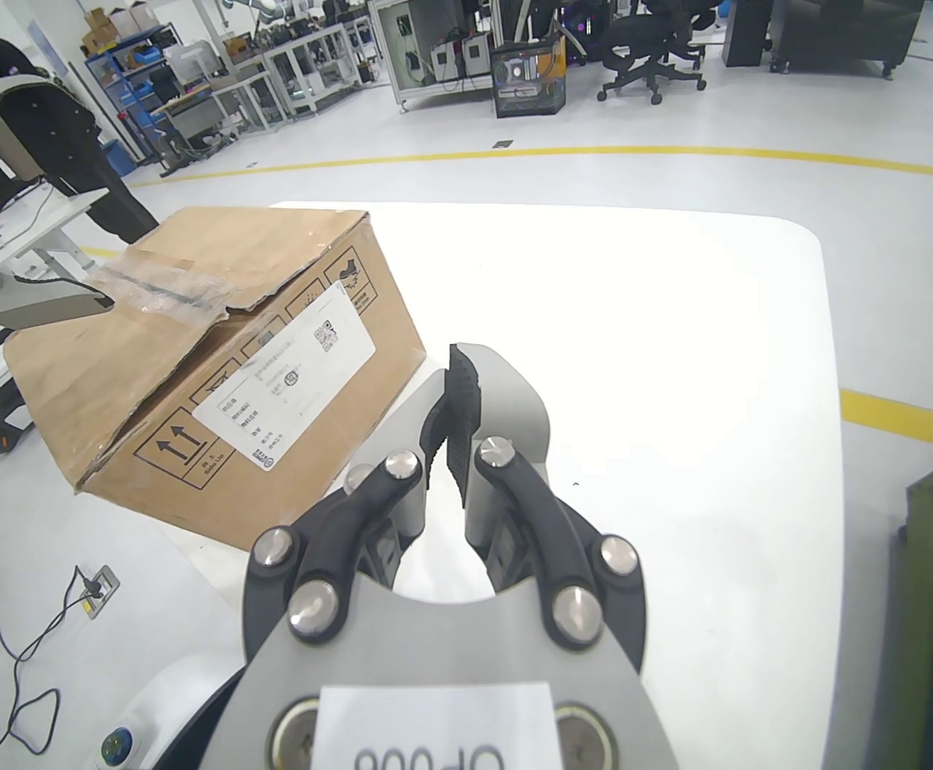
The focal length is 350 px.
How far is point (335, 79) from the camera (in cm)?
414.2
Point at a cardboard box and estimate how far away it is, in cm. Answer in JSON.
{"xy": [296, 295], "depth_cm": 22.9}
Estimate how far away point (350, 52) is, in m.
4.091
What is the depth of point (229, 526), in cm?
22.7
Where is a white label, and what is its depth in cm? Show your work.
Pixel: (280, 391)
Edge pixels: (228, 442), (360, 319)
Size in pixels = √((360 - 228)² + (442 - 319)²) = 180 px
Real size ≈ 12.6 cm
Distance = focal length × real size / size in pixels = 350 × 12.6 / 180 = 24.5 cm
